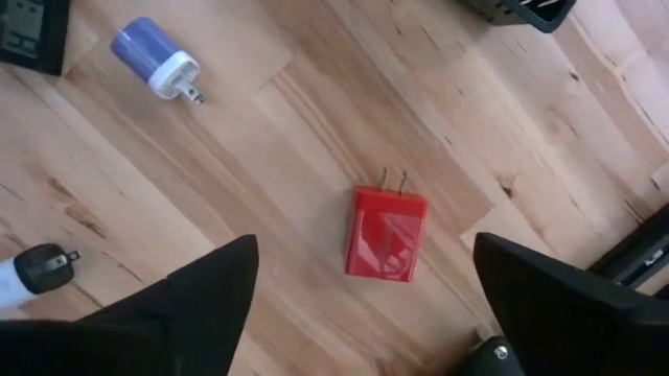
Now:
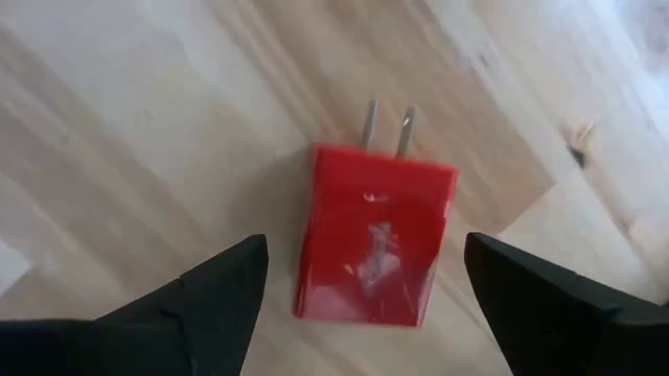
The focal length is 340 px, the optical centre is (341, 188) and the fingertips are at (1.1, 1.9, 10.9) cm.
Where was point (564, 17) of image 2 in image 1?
[495, 117]
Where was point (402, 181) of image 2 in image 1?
[399, 208]
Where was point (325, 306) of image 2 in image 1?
[362, 268]
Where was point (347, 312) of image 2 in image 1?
[372, 273]
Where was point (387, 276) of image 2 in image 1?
[393, 256]
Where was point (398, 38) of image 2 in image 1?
[399, 130]
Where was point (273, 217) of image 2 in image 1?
[334, 226]
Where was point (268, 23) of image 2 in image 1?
[332, 125]
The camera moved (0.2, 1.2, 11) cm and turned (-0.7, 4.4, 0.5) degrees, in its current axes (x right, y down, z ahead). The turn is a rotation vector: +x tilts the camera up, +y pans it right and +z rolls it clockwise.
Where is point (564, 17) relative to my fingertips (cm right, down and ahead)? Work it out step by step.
Match in image 1: (495, 117)
Lens distortion: small
Corrected for the turn = (495, 117) rotated by (0.7, -4.4, -0.5) degrees = (464, 114)
Disparity in x = 464 − 564 = -100 px
Pixels from centre = 464 − 341 = 123 px
Depth = (focal length × move right − pixels from centre × move ahead) ÷ disparity = (340 × 0.2 − 123 × 11) ÷ (-100) = (68 − 1353) ÷ (-100) = -1285 ÷ (-100) = 12.8 cm
Right of the camera ≈ 8.6 cm
Down from the camera ≈ -6.5 cm
From the fingertips = (right, down, depth) − fingertips = (8.6, -6.5, 12.8) − (1.1, 1.9, 10.9) = (7.5, -8.4, 1.9) cm
Between the fingers? no
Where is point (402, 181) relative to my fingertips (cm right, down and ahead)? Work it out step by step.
Match in image 1: (399, 208)
Lens distortion: small
Corrected for the turn = (399, 208) rotated by (0.7, -4.4, -0.5) degrees = (373, 203)
Disparity in x = 373 − 402 = -29 px
Pixels from centre = 373 − 341 = 32 px
Depth = (focal length × move right − pixels from centre × move ahead) ÷ disparity = (340 × 0.2 − 32 × 11) ÷ (-29) = (68 − 352) ÷ (-29) = -284 ÷ (-29) = 9.8 cm
Right of the camera = (x − centre x) × depth ÷ focal length = (402 − 341) × 9.8 ÷ 340 = 1.8 cm
Down from the camera = (y − centre y) × depth ÷ focal length = (181 − 188) × 9.8 ÷ 340 = -0.2 cm
From the fingertips = (right, down, depth) − fingertips = (1.8, -0.2, 9.8) − (1.1, 1.9, 10.9) = (0.7, -2.1, -1.1) cm
Between the fingers? no
